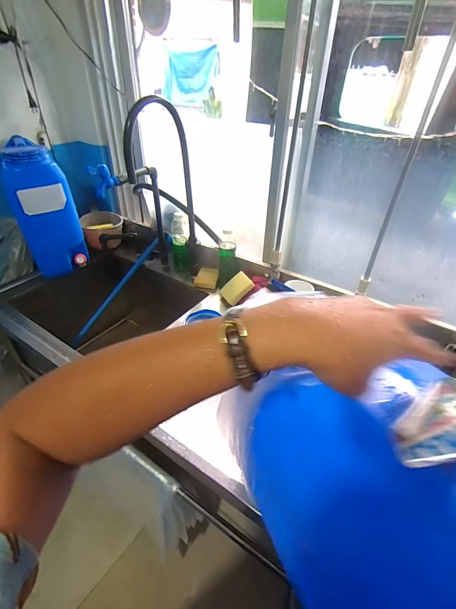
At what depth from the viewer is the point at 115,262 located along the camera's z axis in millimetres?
1305

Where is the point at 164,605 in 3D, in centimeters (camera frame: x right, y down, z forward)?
(-21.3, 100.6, 103.9)

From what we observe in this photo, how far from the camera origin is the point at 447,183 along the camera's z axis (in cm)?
72.1

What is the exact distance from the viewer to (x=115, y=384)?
0.712 ft

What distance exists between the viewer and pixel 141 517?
4.019 ft

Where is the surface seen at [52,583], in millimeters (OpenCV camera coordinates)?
(-611, 970, 1085)

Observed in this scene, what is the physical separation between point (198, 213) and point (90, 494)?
120.6 cm

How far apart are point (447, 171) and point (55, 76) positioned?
1344 millimetres

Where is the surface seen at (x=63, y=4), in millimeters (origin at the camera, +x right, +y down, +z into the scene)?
(-531, -969, 1010)

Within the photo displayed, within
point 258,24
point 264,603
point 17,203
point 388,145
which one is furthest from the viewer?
point 258,24

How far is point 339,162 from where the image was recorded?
824 millimetres

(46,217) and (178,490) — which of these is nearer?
(178,490)

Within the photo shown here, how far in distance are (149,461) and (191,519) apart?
0.314 meters

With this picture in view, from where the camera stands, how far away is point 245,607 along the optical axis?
1.093 meters

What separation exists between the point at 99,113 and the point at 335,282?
1.060 m

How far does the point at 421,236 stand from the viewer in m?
0.793

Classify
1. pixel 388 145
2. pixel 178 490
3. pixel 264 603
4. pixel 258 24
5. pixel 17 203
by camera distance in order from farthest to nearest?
pixel 258 24
pixel 264 603
pixel 17 203
pixel 178 490
pixel 388 145

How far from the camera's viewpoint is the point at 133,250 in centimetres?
134.1

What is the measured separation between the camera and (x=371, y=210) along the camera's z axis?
2.746 ft

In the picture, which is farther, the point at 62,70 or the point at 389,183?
the point at 62,70

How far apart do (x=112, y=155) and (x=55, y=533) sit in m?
1.427

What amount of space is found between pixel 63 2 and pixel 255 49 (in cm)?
75.5

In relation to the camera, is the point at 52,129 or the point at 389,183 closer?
the point at 389,183
